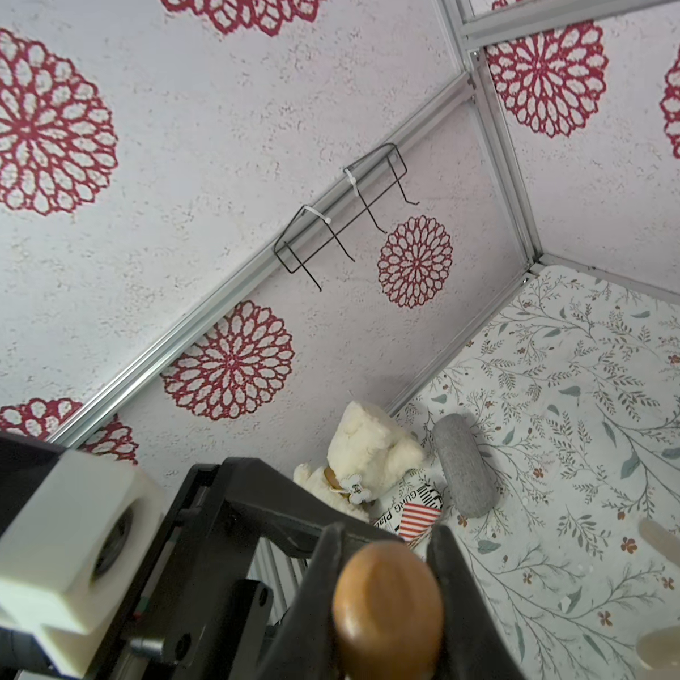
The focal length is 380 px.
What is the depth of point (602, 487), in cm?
50.2
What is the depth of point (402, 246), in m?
0.72
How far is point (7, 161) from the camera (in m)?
0.43
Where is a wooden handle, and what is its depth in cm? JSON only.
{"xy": [386, 605], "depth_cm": 6.5}
